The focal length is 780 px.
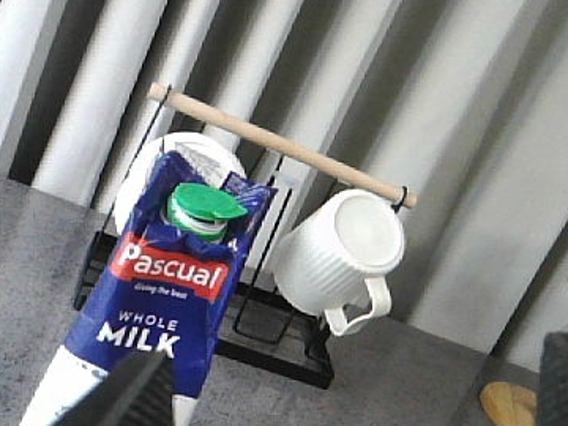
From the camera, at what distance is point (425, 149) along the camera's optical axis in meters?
0.812

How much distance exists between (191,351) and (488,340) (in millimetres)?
601

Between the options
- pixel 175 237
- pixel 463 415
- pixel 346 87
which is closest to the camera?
pixel 175 237

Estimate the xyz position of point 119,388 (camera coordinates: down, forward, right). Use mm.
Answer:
(22, 101, -20)

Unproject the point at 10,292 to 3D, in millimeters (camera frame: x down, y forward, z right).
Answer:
(58, 598, -198)

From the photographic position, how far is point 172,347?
14.51 inches

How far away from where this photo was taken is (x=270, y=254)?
2.507 ft

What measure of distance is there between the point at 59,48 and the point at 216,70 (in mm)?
146

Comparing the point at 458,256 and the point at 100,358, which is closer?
the point at 100,358

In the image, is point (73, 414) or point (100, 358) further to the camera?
point (100, 358)

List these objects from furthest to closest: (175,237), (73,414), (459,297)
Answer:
(459,297), (175,237), (73,414)

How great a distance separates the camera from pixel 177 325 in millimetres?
369

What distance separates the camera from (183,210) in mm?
360

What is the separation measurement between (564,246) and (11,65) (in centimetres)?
60.4

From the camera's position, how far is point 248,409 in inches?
23.27

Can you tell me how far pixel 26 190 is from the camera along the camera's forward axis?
0.763 metres

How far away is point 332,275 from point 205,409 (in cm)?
13.7

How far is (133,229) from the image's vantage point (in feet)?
1.151

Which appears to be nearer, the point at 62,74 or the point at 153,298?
the point at 153,298

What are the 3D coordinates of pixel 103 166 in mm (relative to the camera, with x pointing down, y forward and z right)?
(-46, 783, -174)

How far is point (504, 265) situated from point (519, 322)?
85mm

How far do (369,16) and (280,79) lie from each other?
11.5cm

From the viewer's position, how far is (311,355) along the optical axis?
692 millimetres
